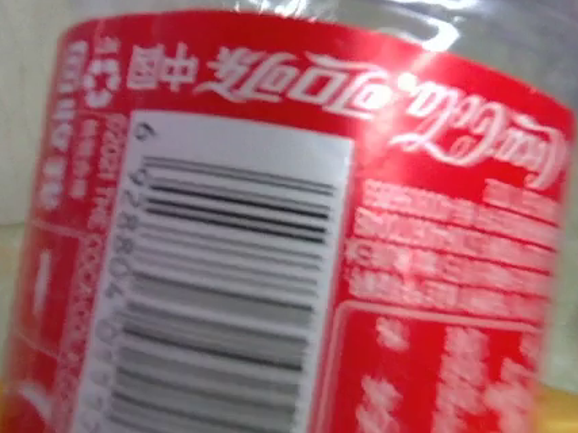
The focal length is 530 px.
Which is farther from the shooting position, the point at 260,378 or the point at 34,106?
the point at 34,106

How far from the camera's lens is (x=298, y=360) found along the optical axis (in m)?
0.055

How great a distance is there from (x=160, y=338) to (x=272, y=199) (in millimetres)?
19

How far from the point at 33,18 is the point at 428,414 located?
0.212 m

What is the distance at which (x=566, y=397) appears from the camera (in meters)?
0.081

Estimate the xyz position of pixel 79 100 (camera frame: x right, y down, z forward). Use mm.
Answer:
(-25, -14, 62)

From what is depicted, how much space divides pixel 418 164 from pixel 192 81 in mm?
25

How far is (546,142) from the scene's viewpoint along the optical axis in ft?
0.208

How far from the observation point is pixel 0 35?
0.656ft

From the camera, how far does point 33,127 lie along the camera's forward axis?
243 millimetres

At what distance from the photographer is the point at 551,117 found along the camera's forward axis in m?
0.063

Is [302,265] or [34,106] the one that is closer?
[302,265]

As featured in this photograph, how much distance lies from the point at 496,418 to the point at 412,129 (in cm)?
3.3

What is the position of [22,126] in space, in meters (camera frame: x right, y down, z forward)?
(-0.126, -0.042, 0.240)

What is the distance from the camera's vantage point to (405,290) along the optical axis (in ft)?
0.184

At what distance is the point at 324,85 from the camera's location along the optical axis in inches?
2.14

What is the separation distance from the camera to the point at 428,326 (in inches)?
2.24

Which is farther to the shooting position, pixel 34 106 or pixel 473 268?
pixel 34 106

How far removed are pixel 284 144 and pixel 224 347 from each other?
2.2 cm

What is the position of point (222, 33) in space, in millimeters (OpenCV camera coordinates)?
(-7, -19, 55)

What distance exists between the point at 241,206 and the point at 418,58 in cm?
2.4
